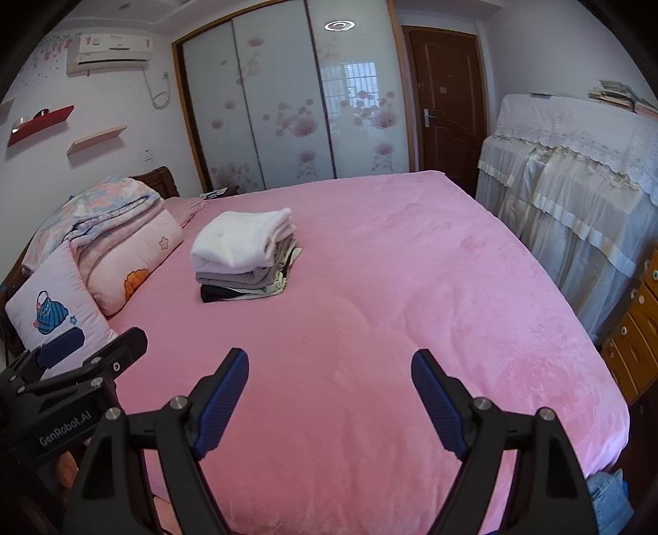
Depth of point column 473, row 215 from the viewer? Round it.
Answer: ~3 ft.
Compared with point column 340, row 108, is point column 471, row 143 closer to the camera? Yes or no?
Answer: No.
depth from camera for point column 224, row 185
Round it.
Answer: ~8 ft.
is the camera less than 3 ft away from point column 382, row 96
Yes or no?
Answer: No.
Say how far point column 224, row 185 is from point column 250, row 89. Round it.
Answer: ~3 ft.
